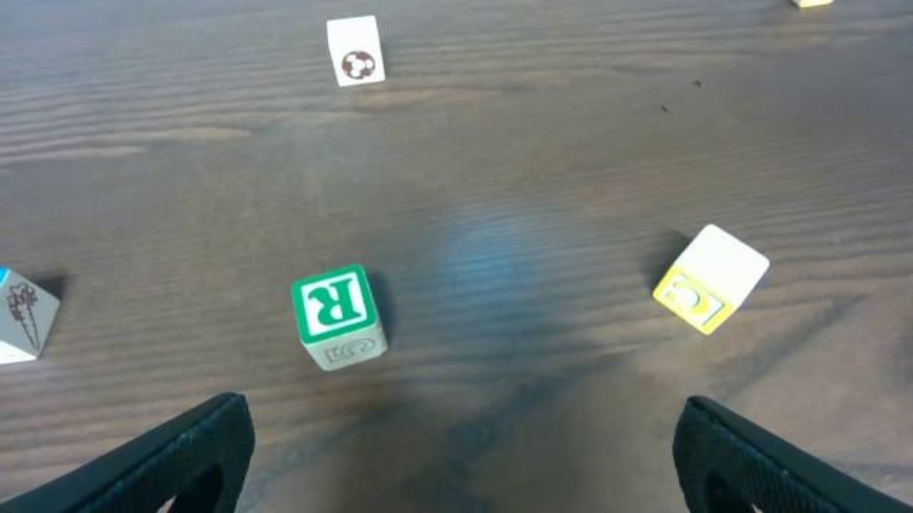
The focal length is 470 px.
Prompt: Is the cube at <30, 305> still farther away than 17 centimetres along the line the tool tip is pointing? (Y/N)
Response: N

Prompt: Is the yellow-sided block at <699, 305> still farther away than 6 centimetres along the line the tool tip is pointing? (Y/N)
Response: Y

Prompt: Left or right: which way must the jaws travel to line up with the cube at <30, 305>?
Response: Left, as far as I can tell.

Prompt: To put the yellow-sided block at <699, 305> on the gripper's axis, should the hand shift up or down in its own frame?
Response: The gripper should go down.

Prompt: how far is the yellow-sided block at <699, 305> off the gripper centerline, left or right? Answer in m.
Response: 0.104 metres to the right, roughly.

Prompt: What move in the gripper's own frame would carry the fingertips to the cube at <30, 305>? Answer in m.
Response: The gripper should go 0.190 metres to the left, 0.037 metres down and 0.102 metres forward.

